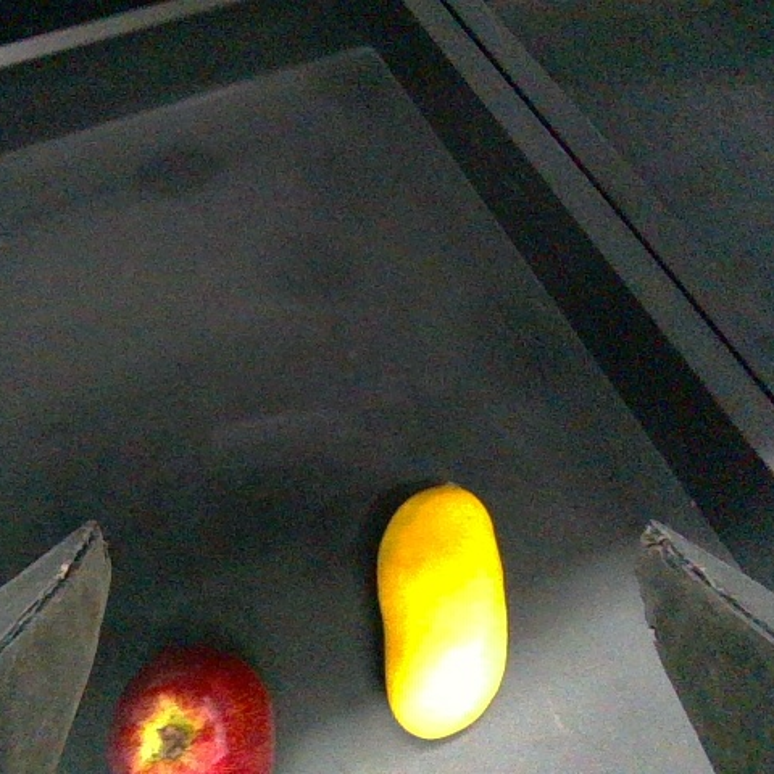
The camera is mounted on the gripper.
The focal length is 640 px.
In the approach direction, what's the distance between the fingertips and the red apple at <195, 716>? 0.086 m
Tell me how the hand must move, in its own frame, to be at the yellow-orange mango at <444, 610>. 0.057 m right; 0.170 m down; 0.136 m forward
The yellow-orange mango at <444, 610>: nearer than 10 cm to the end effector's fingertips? nope
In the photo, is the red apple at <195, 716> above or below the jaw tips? below
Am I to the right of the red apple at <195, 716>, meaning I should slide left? yep
